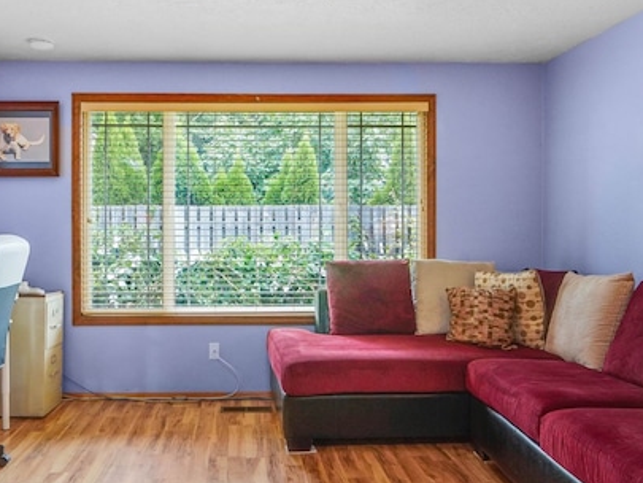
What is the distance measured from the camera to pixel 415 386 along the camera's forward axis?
3568 mm

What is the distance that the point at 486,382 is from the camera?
333 centimetres

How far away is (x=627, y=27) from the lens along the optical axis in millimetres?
3904

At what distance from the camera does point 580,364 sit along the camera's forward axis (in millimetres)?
3522

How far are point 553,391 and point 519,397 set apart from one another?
0.47 ft

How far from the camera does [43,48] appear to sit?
4085 millimetres

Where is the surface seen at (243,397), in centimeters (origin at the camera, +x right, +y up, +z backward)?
(-57, -113, -456)

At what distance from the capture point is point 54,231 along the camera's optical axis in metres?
4.45

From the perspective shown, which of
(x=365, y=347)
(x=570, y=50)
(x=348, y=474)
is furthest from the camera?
(x=570, y=50)

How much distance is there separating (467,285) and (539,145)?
4.32 feet

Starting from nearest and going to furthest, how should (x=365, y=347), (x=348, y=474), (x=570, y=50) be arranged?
(x=348, y=474), (x=365, y=347), (x=570, y=50)

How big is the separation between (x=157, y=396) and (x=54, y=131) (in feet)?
6.74

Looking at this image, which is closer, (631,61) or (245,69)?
(631,61)

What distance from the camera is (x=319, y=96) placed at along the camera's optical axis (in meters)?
4.68

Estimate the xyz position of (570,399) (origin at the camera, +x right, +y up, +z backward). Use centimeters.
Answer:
(104, -67, -281)

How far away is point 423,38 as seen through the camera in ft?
13.7

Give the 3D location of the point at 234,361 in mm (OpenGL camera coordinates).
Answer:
(-638, -870, -4578)

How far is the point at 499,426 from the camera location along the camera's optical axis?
315cm

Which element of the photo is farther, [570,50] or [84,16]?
[570,50]

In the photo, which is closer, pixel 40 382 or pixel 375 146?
pixel 40 382

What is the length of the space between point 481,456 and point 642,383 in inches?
34.7

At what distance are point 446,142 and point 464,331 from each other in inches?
60.2

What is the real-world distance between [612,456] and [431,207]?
9.20 ft
